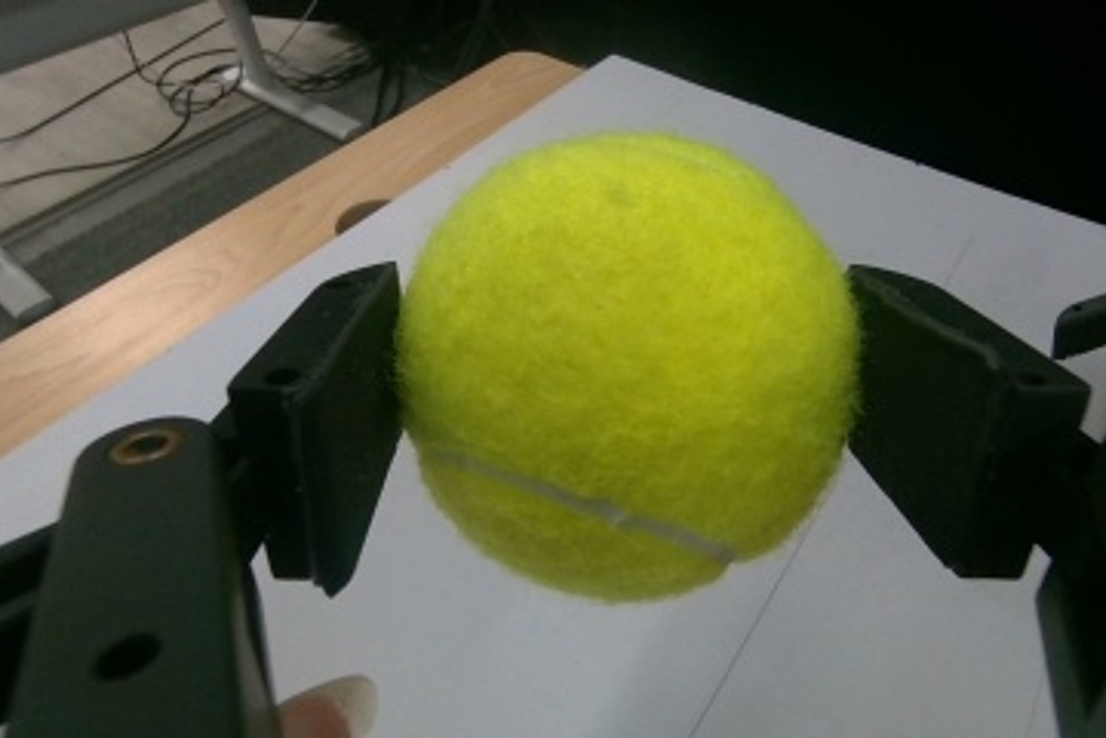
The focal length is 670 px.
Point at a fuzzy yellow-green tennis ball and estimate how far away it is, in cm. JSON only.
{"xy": [625, 361], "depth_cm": 8.5}
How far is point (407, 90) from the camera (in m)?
1.873
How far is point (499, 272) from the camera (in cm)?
8.9
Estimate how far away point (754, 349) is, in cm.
8.6
